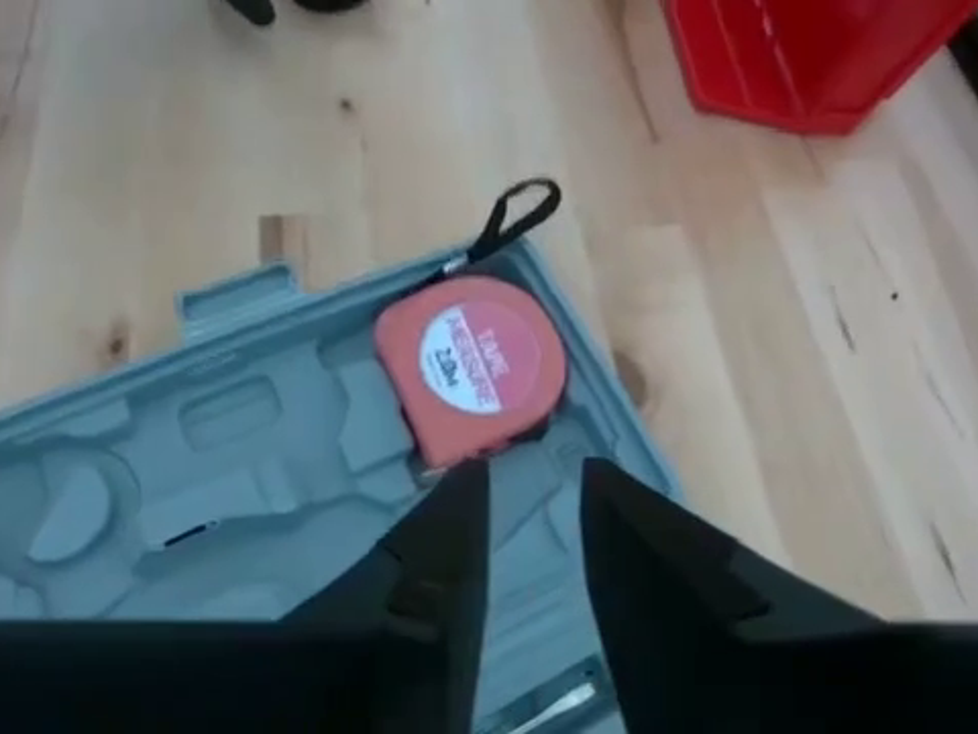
From the fingertips, the distance to the round red tape measure seen at (467, 357) comes to 4.5 in.
